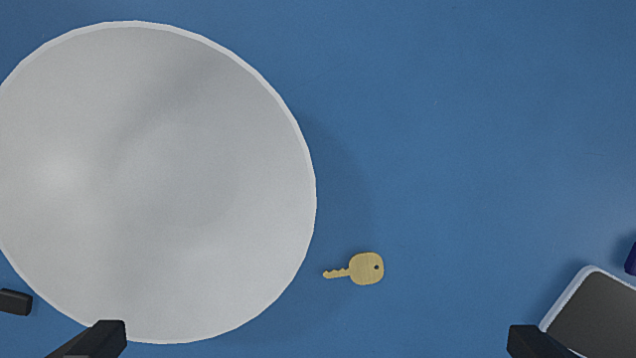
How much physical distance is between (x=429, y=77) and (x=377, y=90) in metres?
0.039

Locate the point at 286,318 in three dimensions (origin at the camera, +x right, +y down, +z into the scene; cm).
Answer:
(-2.6, 11.8, 29.9)

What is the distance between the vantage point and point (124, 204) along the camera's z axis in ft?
0.875

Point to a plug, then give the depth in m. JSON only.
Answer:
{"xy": [15, 302], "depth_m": 0.283}

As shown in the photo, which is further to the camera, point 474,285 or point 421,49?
point 474,285

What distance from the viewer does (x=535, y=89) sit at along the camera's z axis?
0.845 ft

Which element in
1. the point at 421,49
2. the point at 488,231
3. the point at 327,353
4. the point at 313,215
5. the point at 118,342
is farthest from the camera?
the point at 327,353

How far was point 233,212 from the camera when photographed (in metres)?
0.271

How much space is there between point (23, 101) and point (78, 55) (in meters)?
0.043

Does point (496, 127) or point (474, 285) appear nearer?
point (496, 127)

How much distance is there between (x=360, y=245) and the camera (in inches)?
11.18

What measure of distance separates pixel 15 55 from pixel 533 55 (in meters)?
0.364

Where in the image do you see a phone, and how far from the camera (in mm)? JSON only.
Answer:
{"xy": [594, 315], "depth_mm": 293}

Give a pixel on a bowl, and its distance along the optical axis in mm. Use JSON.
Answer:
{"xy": [151, 182], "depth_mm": 265}

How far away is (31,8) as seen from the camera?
0.788ft

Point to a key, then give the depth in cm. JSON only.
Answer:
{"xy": [361, 268], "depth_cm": 28.5}

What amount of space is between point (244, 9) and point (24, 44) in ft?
0.509

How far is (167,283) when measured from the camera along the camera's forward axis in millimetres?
261

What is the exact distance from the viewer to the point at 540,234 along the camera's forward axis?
28.4cm

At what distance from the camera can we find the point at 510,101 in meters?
0.259

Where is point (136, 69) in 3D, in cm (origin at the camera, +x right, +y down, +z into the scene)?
(-11.5, -6.9, 22.4)
